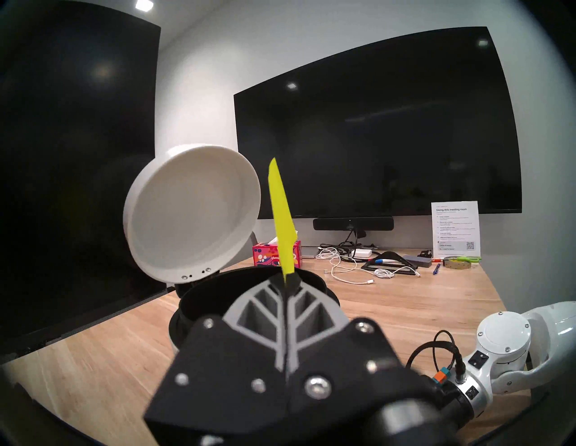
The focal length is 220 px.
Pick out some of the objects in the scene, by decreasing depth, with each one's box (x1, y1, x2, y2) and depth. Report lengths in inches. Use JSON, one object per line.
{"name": "white cable", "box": [315, 247, 421, 285], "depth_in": 48.9}
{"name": "black sound bar", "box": [313, 216, 394, 231], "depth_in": 45.5}
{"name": "white power adapter", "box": [350, 249, 372, 259], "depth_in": 45.0}
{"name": "red tissue box", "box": [253, 240, 301, 268], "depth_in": 42.0}
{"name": "large black television", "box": [234, 27, 522, 218], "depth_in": 41.5}
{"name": "white paper sign", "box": [431, 201, 481, 258], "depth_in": 37.5}
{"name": "tape roll", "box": [443, 259, 472, 270], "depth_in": 33.3}

